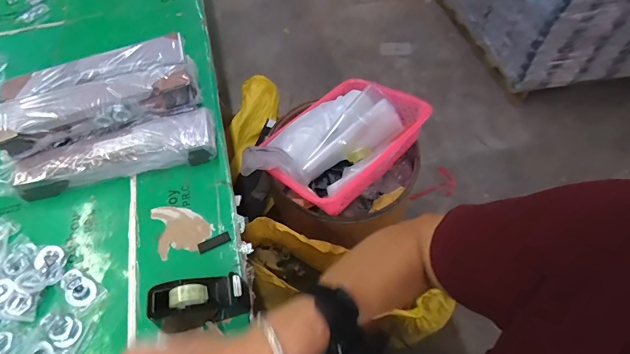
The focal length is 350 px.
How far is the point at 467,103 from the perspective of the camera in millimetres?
1399

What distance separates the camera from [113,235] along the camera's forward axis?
52.8 centimetres

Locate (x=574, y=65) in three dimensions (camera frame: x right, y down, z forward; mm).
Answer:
(886, -380, 1198)

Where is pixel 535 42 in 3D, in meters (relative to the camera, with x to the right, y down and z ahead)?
(0.727, -0.442, 1.156)

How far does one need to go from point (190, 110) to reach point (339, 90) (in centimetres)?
39.0

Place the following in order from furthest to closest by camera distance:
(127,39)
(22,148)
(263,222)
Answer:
1. (127,39)
2. (263,222)
3. (22,148)

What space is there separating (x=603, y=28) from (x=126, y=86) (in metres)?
1.317

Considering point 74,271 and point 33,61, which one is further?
point 33,61

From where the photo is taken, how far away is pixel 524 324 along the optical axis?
298 millimetres

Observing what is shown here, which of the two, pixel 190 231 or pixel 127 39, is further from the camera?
pixel 127 39

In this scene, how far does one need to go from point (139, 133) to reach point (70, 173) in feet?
0.397

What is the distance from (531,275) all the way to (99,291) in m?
0.517

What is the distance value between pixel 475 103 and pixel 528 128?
0.701 ft

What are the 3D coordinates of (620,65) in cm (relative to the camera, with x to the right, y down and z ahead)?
(104.9, -38.3, 120.8)

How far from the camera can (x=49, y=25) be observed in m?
0.798

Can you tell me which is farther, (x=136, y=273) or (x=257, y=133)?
(x=257, y=133)

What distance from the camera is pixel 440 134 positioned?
53.55 inches

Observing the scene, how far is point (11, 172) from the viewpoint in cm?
54.4

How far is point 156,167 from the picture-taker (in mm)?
584

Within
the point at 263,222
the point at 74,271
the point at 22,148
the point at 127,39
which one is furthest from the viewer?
the point at 127,39

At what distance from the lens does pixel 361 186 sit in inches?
28.39

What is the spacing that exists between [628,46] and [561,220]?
1304 millimetres

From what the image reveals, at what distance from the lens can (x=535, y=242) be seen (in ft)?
0.900
